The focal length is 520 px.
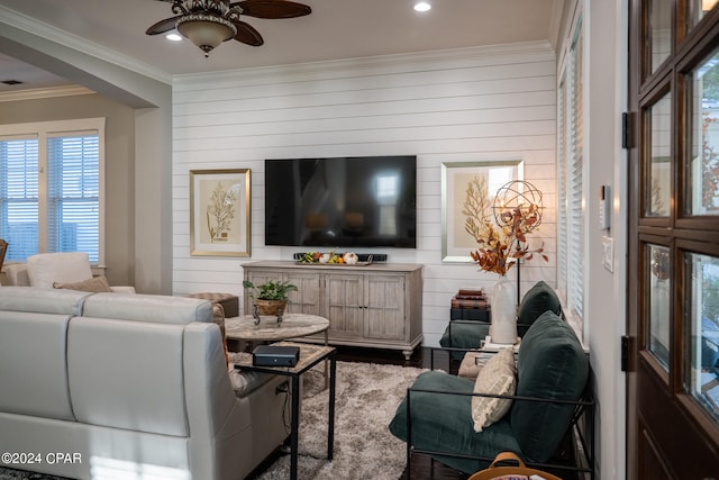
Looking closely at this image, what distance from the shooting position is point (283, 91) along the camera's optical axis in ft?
19.1

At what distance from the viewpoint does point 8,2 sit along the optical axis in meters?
4.16

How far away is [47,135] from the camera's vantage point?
6.77 metres

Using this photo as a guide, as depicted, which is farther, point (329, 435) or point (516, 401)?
point (329, 435)

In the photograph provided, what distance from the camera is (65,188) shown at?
22.2 feet

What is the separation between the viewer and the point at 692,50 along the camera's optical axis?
39.4 inches

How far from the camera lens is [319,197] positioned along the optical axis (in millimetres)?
5621

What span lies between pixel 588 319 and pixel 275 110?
14.5 ft

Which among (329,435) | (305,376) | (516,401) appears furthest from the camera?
(305,376)

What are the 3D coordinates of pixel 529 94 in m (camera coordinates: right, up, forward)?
(1.64, 1.39, 4.97)

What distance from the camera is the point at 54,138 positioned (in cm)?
677

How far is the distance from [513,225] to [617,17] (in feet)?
6.99

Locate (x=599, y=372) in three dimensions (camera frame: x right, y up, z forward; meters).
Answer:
(0.92, -0.51, 1.99)

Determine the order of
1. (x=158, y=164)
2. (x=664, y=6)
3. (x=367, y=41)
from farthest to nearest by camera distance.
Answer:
(x=158, y=164) → (x=367, y=41) → (x=664, y=6)

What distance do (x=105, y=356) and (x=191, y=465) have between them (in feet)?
1.97

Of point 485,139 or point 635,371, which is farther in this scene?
point 485,139

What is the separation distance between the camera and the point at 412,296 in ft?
16.3

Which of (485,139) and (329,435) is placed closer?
(329,435)

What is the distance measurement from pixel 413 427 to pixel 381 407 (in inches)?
51.9

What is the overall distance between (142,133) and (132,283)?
1.84 m

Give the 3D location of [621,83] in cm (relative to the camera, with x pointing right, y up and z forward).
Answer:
(80, 47, 157)

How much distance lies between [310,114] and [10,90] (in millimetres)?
4217

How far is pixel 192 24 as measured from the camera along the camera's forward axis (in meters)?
3.13
